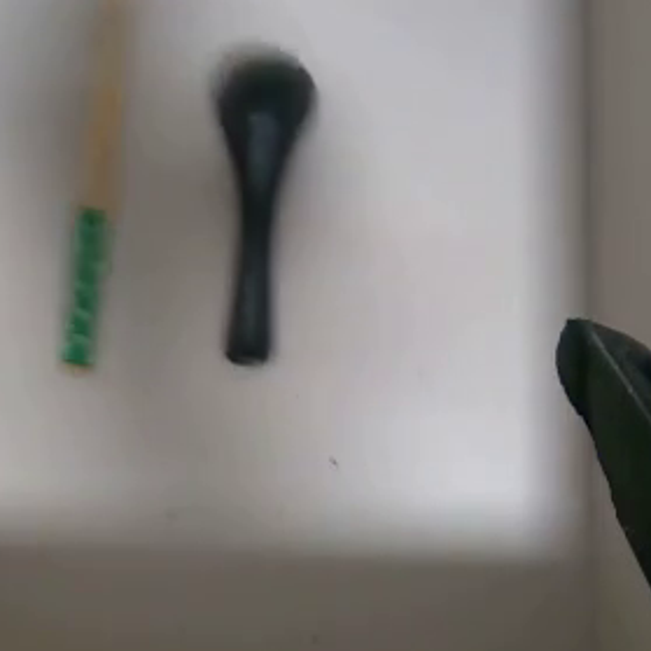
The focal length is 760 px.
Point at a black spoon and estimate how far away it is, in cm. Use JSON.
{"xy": [267, 89], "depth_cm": 31.1}
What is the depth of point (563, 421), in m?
0.325
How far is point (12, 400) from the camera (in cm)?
33.5
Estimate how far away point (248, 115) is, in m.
0.311
